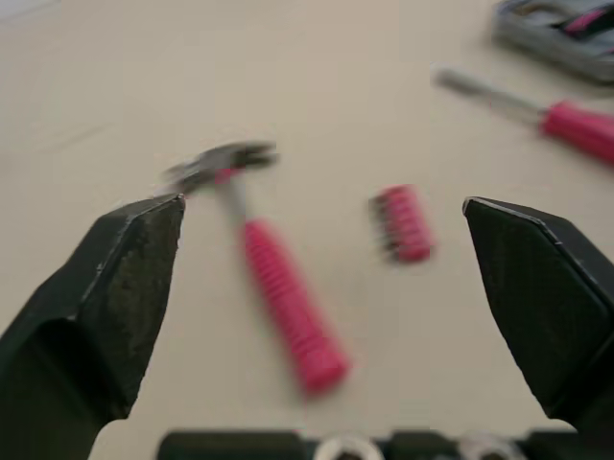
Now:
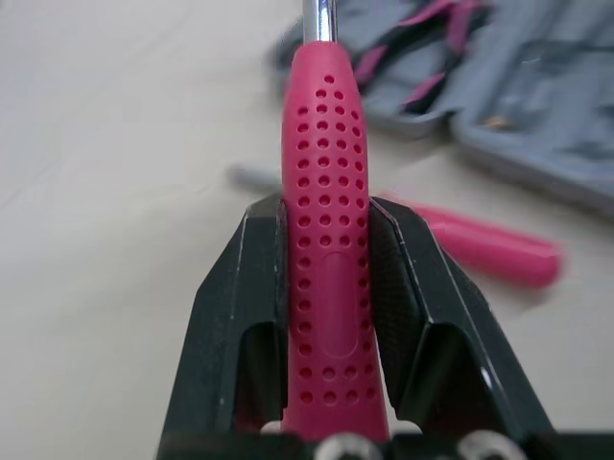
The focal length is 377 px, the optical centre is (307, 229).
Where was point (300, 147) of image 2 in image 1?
moved
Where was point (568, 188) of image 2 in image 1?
out of view
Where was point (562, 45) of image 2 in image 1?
out of view
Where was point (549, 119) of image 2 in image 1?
out of view
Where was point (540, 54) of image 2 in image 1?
out of view
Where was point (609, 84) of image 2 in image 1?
out of view
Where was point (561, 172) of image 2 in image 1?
out of view
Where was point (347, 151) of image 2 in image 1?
moved
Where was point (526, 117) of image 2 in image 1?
out of view
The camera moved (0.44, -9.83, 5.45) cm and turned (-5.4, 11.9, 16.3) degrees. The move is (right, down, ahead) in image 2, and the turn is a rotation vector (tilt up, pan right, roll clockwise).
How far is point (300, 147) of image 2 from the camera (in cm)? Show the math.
In image 1: it moved, so can't triangulate
Depth by eye ≈ 9.0 cm
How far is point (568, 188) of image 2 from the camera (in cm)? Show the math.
In image 1: out of view, so can't triangulate
Depth by eye ≈ 18.2 cm
